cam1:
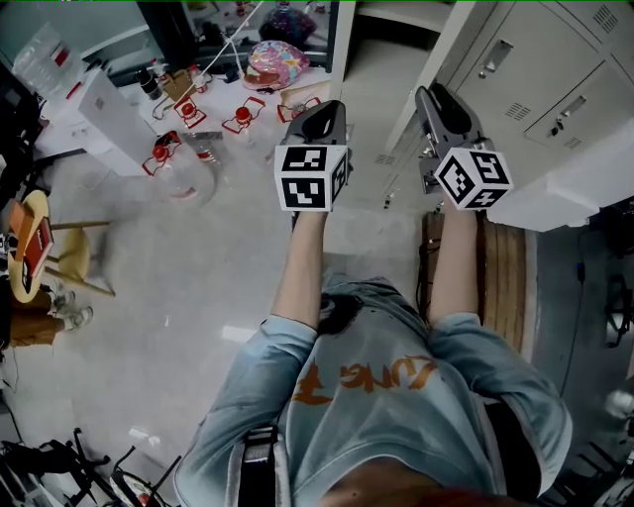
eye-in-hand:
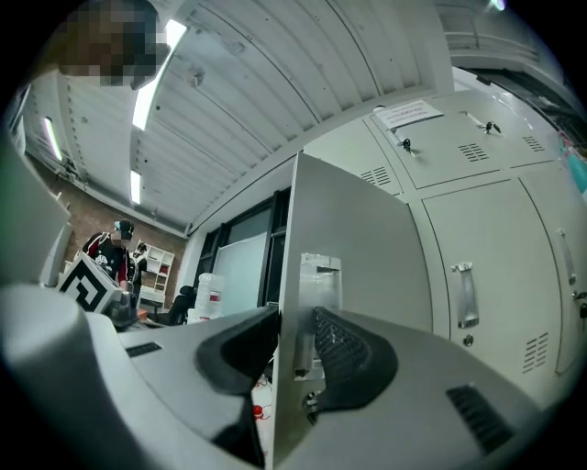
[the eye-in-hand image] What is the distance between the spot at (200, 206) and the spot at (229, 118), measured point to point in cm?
229 centimetres
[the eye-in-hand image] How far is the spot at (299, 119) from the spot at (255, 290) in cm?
210 centimetres
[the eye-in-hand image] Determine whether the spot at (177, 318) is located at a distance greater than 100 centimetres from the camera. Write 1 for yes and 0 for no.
1
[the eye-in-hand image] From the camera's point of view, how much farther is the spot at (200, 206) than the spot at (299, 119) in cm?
157 centimetres
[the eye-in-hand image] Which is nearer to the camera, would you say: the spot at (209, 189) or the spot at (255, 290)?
the spot at (255, 290)
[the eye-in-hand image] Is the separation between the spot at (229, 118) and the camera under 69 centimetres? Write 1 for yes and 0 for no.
0
